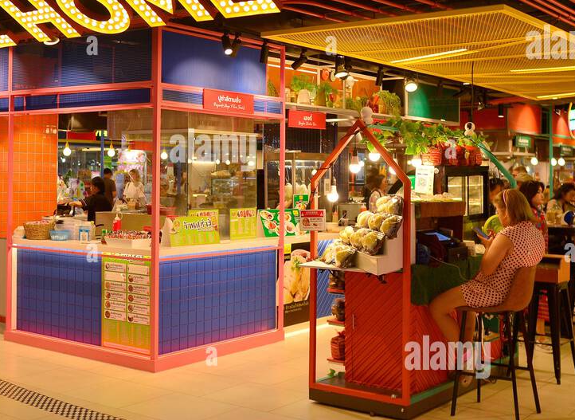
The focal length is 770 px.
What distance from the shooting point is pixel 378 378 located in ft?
19.6

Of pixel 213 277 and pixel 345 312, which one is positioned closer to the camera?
pixel 345 312

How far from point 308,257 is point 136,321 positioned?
2.43 meters

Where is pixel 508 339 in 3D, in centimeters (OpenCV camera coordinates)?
(198, 116, 722)

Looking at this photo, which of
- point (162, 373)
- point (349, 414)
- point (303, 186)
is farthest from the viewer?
point (303, 186)

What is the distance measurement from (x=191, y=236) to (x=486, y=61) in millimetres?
4608

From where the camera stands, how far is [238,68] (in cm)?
814

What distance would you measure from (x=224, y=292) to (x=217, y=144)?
6.28ft

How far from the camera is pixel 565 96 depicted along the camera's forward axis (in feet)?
46.7

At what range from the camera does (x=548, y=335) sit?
837 centimetres

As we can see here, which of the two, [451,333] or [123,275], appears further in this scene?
[123,275]

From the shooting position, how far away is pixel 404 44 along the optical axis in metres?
8.54

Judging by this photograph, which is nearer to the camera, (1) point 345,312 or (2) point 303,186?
(1) point 345,312

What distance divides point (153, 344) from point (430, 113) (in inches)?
356

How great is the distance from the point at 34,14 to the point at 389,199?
3.78 metres

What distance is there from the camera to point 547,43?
8.45 m

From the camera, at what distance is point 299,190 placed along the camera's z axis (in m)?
10.9

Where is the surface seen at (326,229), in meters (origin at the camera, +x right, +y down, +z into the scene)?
(0.51, 0.25, 10.27)

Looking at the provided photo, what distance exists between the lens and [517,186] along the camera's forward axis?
855 centimetres

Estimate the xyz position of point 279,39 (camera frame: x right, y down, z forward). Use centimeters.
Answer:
(-9, -179, 803)

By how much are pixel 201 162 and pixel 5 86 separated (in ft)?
7.75

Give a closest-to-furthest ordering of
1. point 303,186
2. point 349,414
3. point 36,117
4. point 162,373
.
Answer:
point 349,414
point 162,373
point 36,117
point 303,186

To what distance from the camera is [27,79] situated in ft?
26.5
